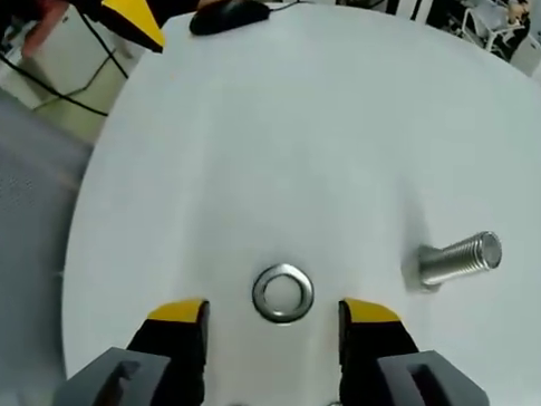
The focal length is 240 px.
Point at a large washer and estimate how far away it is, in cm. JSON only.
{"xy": [283, 292], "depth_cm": 12.9}
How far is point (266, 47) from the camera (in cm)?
22.3
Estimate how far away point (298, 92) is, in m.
0.190
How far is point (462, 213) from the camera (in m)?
0.138
